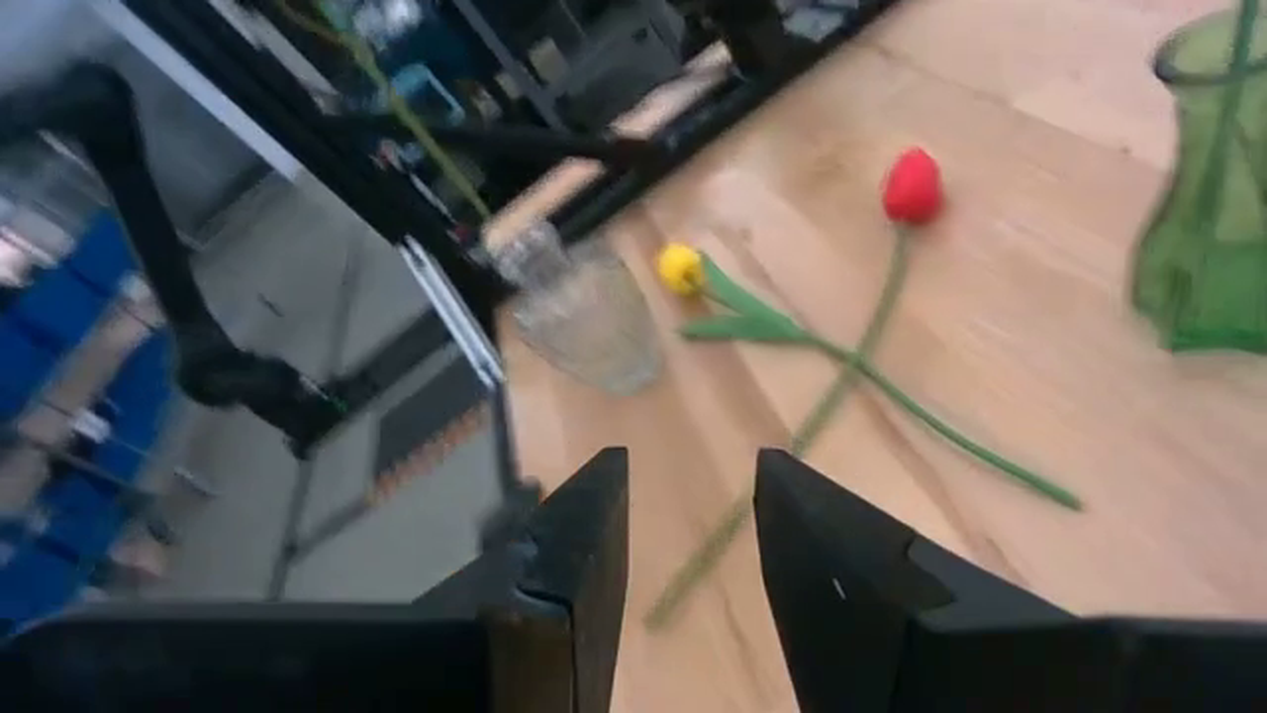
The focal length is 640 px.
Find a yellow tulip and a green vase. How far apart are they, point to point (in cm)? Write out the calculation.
Yellow tulip: at (680, 264), depth: about 46.1 cm
Green vase: at (1198, 284), depth: about 24.5 cm
Gap across the image: about 19.2 cm
Depth gap = 46.1 - 24.5 = 21.6 cm
Total distance = sqrt(gap across the image^2 + depth gap^2) = sqrt(19.2^2 + 21.6^2) = 28.9 cm
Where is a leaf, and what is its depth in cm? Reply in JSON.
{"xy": [723, 327], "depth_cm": 43.3}
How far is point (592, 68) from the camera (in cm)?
266.7
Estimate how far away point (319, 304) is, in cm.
360.1
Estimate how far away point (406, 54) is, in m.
2.202
